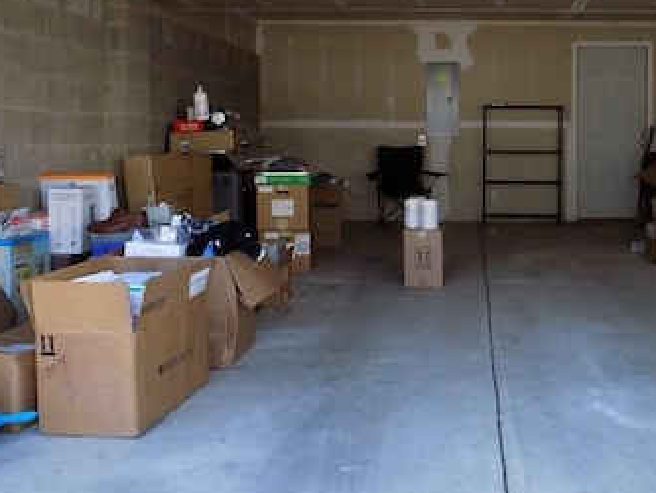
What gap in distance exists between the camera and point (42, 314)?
294 cm

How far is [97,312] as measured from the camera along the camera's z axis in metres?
2.88

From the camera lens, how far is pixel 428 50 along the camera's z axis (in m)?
8.89

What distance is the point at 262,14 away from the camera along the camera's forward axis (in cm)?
836

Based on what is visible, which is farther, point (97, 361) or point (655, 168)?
point (655, 168)

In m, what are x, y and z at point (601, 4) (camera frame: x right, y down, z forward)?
(2.55, -2.25, 6.75)

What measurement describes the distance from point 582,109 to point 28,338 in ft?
23.3

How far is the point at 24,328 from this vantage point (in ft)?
11.5

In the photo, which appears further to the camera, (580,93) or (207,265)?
(580,93)

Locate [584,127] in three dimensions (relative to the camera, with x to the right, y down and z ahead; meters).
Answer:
(3.04, -1.41, 8.77)

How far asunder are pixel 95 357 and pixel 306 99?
6677 mm

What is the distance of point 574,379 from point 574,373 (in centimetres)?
9

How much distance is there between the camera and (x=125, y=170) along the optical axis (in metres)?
5.61

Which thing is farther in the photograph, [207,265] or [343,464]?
[207,265]

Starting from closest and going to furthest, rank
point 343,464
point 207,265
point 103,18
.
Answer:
1. point 343,464
2. point 207,265
3. point 103,18

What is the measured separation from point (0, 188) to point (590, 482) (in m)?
3.17

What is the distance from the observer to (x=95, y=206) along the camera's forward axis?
485 cm

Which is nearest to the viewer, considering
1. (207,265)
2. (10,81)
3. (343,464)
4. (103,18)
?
(343,464)

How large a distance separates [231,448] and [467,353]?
145 cm

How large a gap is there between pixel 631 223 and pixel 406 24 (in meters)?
3.55

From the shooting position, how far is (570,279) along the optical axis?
5.64 meters

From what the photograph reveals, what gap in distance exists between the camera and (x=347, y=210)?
9.38 meters

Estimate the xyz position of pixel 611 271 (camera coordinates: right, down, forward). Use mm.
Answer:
(2250, 204, 5924)
